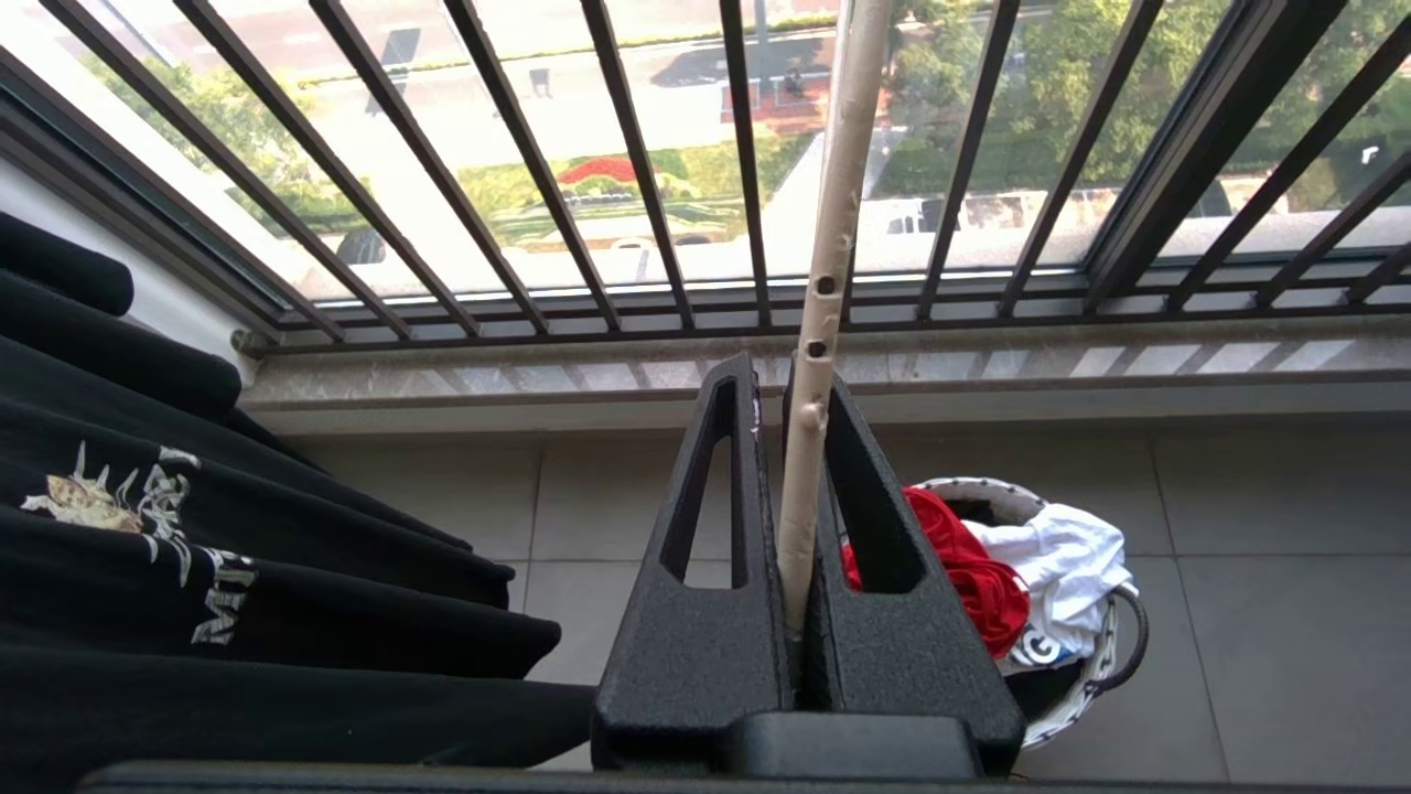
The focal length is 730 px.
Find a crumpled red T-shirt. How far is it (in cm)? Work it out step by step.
Position in the image: (976, 557)
Edges: (942, 501), (1017, 638)
Apparent size = √((1017 - 942)² + (638 - 501)²) = 156 px
True size ≈ 19.8 cm
Depth = focal length · true size / apparent size = 730 · 19.8 / 156 = 92.7 cm
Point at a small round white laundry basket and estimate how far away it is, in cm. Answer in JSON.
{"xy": [1101, 650], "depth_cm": 94.0}
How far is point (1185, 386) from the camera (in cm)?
114.4
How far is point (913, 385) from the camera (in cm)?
118.3
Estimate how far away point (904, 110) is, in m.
0.813
